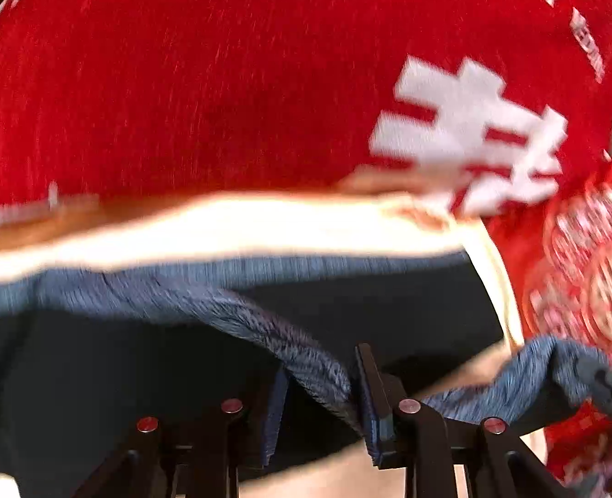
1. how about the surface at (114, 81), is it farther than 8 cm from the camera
Yep.
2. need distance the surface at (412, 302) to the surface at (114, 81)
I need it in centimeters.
The distance is about 32.1 cm.
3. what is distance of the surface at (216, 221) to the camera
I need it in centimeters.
It's roughly 24.9 cm from the lens.
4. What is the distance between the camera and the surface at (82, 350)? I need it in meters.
0.153 m, roughly.
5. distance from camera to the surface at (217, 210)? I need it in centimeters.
Looks like 25.5 cm.
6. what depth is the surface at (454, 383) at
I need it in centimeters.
23.0 cm or so.
